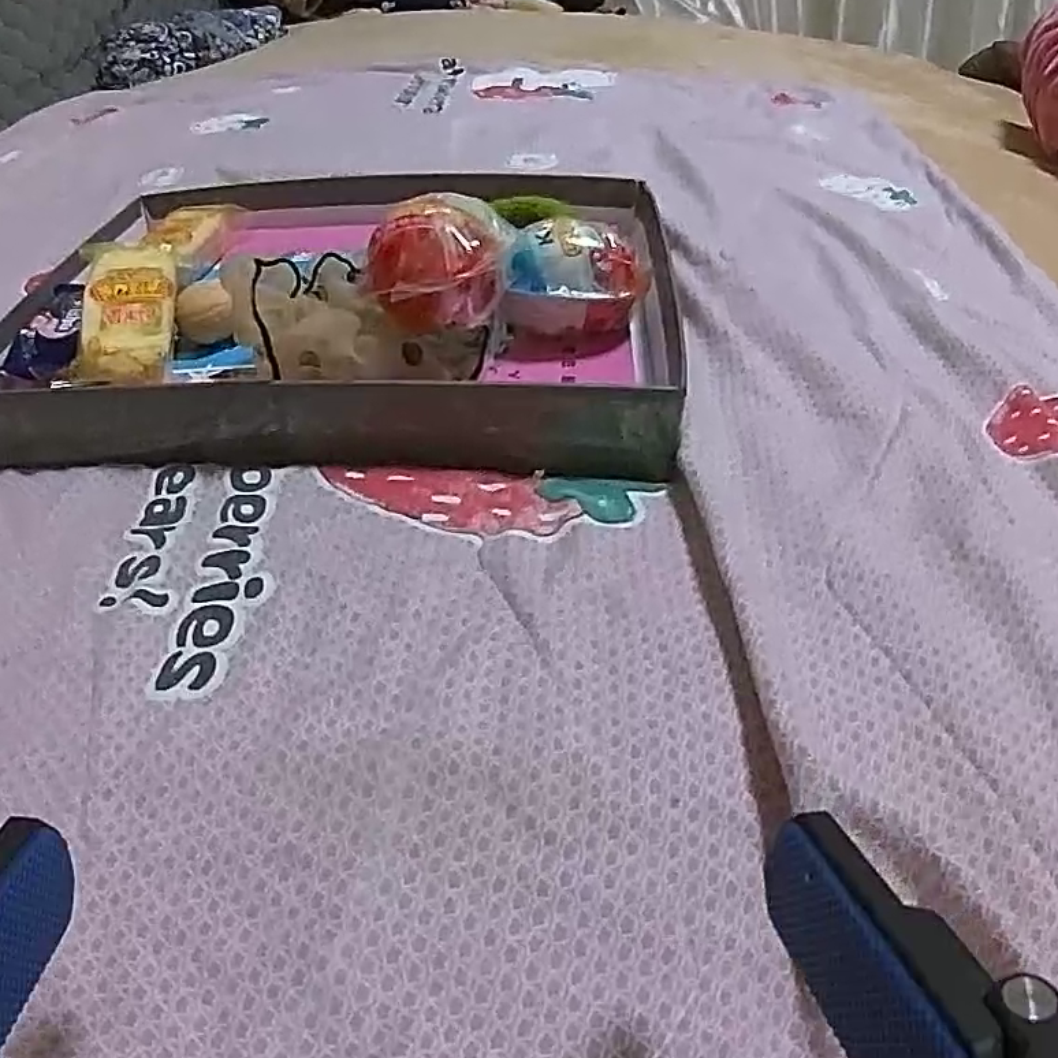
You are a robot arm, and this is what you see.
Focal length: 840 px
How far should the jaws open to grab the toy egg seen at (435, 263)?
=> Maybe 4.8 cm.
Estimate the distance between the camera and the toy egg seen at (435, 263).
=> 26.5 cm or so.
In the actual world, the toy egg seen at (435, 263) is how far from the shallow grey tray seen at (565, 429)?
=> It comes to 7.1 cm.
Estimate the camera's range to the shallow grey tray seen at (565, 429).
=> Depth: 27.7 cm.
